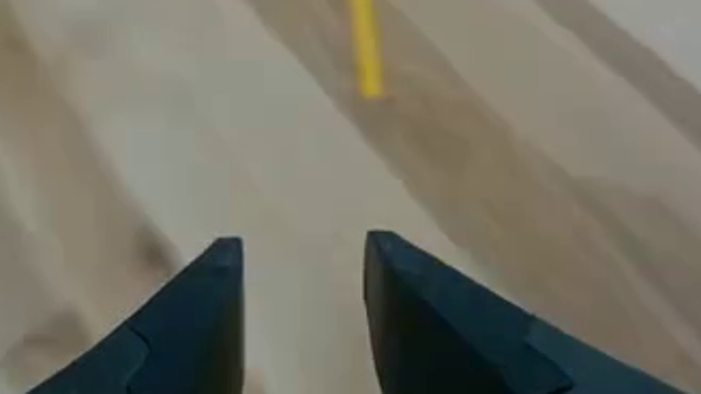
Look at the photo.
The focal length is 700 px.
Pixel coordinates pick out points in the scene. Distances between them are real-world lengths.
[request] how far apart pixel (524,16) and pixel (288,170)
No need to be exact.
[reply] about 5 inches
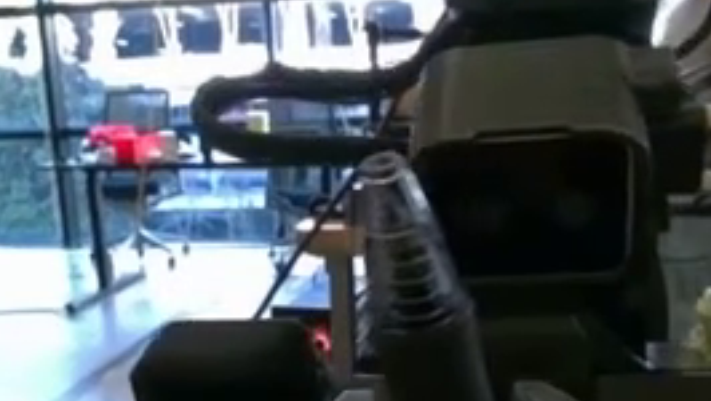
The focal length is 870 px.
[request] how far apart pixel (38,367) and pixel (559,295)
No need to be exact.
[reply] about 157 inches
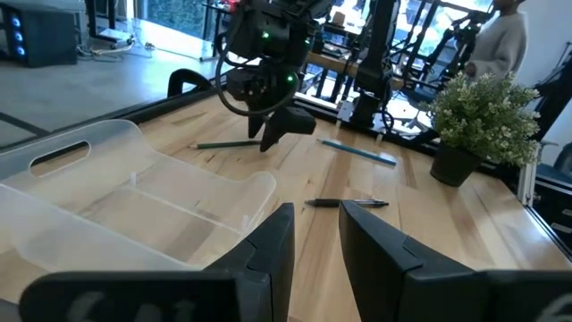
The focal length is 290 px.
[request] how far apart pixel (221,218) and pixel (519,119)
No need to be exact.
[reply] about 21 inches
